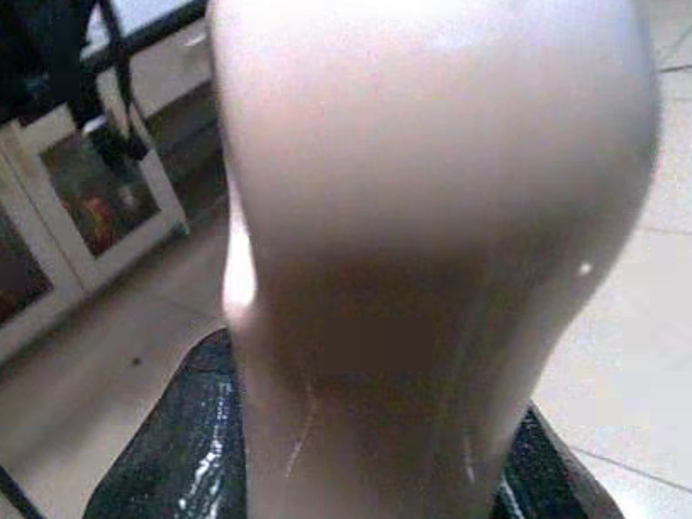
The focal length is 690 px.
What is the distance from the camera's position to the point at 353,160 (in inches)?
1.91

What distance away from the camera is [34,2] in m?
0.646

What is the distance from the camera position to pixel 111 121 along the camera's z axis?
0.720 m

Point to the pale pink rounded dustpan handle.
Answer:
(423, 221)

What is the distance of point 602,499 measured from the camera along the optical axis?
0.066m

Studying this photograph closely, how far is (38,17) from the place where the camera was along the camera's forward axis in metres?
0.650

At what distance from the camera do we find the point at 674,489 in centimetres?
81.8

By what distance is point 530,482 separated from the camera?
62 mm

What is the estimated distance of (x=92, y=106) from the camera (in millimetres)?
702
